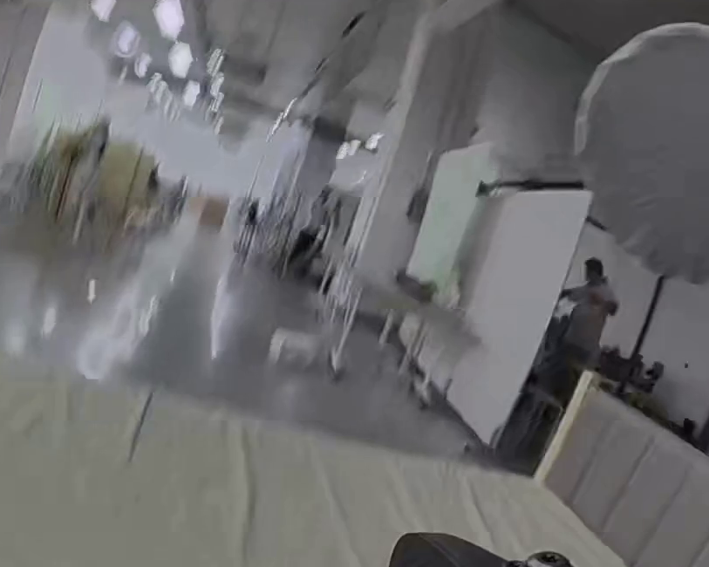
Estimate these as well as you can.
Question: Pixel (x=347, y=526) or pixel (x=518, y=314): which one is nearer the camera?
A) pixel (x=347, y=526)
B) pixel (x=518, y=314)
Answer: A

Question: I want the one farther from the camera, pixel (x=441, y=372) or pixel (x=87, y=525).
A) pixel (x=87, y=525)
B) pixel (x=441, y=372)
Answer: B

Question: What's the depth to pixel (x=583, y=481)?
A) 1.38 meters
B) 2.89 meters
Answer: A

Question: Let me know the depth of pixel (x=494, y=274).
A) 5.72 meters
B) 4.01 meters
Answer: B

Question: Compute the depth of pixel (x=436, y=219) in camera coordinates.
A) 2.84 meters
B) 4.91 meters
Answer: B

